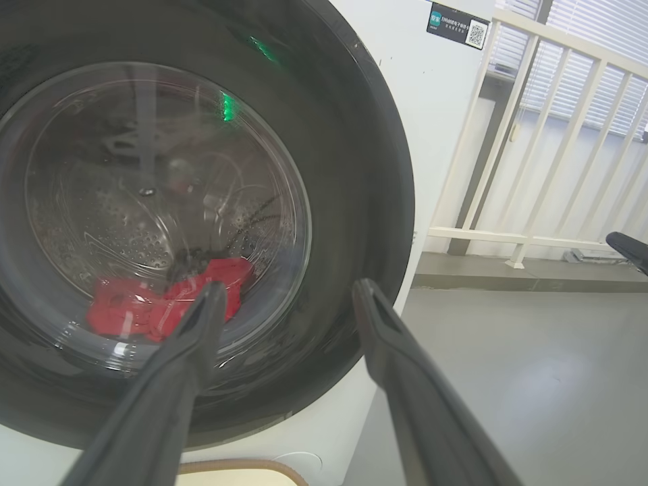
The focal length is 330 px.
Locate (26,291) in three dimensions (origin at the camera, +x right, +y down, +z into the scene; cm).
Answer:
(-29.3, 4.7, 28.6)

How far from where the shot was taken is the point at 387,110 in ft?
0.873

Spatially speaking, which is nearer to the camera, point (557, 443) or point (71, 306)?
point (71, 306)

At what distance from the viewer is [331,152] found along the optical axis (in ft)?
0.925

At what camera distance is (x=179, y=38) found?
8.98 inches

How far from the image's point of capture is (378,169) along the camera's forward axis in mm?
287

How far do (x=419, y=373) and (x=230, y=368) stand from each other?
0.334 m

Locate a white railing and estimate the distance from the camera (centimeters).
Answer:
(565, 135), 158.3 centimeters

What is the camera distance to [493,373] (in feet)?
3.278

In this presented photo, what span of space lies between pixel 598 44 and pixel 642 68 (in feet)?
0.899

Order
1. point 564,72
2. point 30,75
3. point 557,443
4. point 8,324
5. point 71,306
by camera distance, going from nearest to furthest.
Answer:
point 30,75 → point 8,324 → point 71,306 → point 557,443 → point 564,72

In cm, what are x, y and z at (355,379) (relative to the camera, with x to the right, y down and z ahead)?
(4.4, 18.8, 44.8)

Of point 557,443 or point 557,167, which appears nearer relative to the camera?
point 557,443

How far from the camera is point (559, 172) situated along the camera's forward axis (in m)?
1.637

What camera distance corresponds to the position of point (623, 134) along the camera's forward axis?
1.706 metres

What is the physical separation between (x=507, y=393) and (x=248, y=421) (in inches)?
33.66

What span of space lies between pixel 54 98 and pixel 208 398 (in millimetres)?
322

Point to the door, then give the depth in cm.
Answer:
(356, 203), 29.9 cm

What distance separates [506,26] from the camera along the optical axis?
4.239 ft
